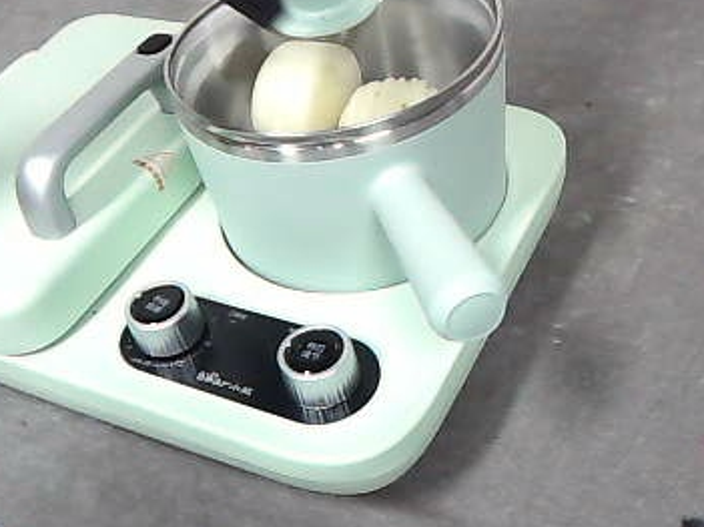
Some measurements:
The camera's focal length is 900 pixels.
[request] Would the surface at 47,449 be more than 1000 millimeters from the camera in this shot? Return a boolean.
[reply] False
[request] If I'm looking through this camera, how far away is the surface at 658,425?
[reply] 412 millimeters.
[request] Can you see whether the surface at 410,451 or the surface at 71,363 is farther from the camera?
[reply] The surface at 71,363.
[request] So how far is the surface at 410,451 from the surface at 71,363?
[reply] 171 millimeters.
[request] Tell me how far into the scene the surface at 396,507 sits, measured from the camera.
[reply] 403 millimeters.
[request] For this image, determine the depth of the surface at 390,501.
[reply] 406 millimeters.
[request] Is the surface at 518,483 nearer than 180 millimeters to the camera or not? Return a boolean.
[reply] False
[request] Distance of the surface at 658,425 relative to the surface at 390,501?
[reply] 128 millimeters.
